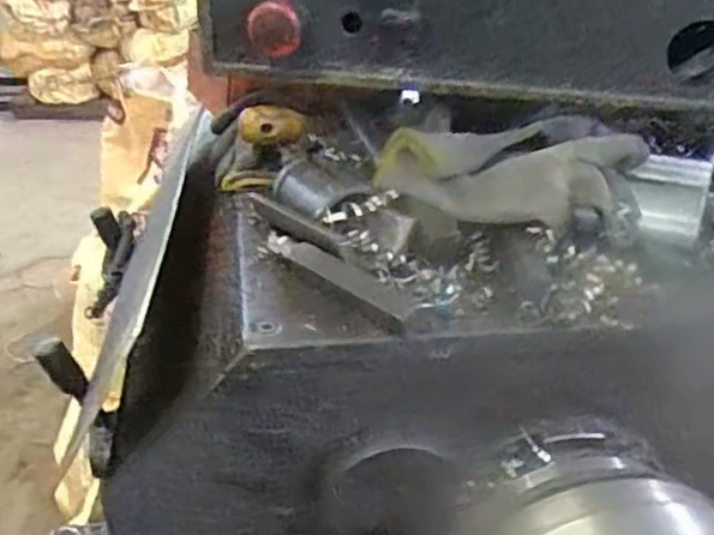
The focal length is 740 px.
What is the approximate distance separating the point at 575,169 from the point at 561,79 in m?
0.086

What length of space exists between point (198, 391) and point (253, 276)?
85 millimetres

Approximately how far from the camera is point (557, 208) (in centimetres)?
50.2

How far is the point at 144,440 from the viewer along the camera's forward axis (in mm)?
469

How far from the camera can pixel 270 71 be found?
1.856 feet

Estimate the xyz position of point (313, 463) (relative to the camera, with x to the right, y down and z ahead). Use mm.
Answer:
(-28, 125, 475)

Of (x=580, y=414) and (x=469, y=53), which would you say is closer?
(x=580, y=414)

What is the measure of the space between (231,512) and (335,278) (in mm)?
169

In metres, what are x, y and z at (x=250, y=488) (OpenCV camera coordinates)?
(-0.068, 0.142, 0.477)

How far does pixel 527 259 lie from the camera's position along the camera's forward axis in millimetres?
492

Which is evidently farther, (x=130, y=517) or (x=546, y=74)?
(x=546, y=74)

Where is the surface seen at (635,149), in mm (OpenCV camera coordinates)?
(194, -82, 519)

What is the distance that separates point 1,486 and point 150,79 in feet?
3.424

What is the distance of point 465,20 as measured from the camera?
0.534 metres

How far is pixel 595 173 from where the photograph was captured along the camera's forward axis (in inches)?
19.63

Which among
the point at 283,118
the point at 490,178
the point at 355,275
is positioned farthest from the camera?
the point at 283,118

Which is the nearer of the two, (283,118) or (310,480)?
(310,480)

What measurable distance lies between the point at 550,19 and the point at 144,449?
1.318 ft

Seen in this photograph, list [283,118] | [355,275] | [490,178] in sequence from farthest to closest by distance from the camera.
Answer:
[283,118], [490,178], [355,275]

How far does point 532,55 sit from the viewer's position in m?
0.542

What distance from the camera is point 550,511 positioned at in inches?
16.46

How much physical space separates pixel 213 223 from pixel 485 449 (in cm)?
27.7

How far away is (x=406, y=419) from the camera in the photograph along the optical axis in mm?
473
